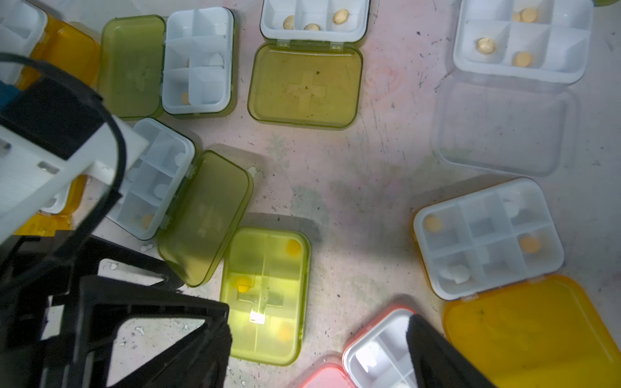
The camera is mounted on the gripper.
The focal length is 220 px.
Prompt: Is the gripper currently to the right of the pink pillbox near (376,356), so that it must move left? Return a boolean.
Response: False

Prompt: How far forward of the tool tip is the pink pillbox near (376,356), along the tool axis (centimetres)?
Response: 3.6

